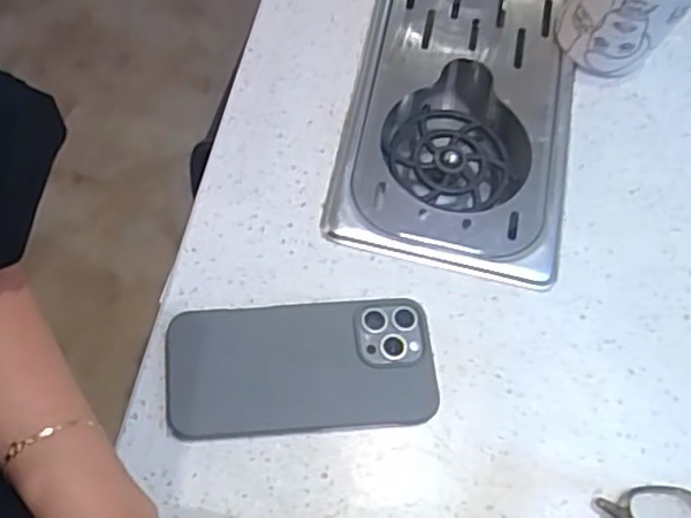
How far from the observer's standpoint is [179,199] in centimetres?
135.7

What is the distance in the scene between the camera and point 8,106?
0.285m

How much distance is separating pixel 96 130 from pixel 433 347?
3.829ft

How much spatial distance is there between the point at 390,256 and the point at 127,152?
1.056 m

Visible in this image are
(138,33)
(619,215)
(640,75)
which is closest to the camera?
(619,215)

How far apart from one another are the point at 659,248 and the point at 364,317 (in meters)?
0.215

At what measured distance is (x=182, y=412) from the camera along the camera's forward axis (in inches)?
16.32

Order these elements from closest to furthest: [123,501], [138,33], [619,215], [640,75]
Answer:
1. [123,501]
2. [619,215]
3. [640,75]
4. [138,33]

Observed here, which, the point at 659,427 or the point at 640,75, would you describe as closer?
the point at 659,427

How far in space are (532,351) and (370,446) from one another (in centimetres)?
12.4

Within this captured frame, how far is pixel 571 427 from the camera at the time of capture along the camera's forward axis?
449mm

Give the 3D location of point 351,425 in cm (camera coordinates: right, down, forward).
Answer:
(0.2, 10.1, 42.8)

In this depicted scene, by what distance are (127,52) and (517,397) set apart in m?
1.314

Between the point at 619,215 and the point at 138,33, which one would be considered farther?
the point at 138,33

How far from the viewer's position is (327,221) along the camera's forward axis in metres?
0.487

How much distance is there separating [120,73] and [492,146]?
1.107 metres

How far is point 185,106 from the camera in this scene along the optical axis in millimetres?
1388

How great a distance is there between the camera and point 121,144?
1.407 meters

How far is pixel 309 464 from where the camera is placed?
41.9 centimetres

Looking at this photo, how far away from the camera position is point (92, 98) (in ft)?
4.702

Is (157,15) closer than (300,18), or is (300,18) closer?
(300,18)

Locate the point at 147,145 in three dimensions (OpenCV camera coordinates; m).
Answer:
(-0.401, -0.228, 1.395)

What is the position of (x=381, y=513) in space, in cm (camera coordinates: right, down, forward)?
(2.0, 15.0, 41.4)
